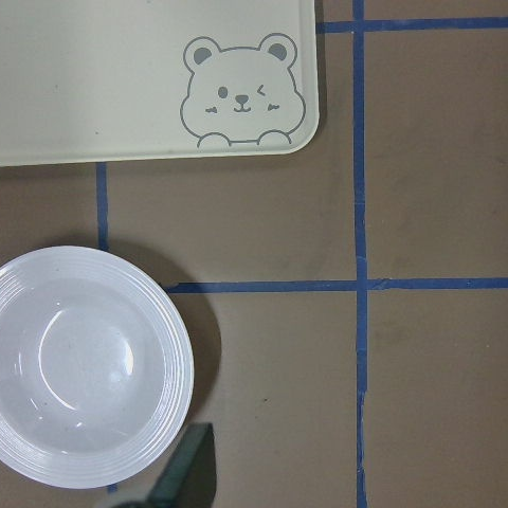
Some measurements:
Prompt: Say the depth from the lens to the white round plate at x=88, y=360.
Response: 470 millimeters.

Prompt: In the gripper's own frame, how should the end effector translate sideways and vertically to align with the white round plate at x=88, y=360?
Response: Left by 239 millimeters, down by 78 millimeters.

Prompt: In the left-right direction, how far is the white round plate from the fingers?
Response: Left by 239 millimeters.

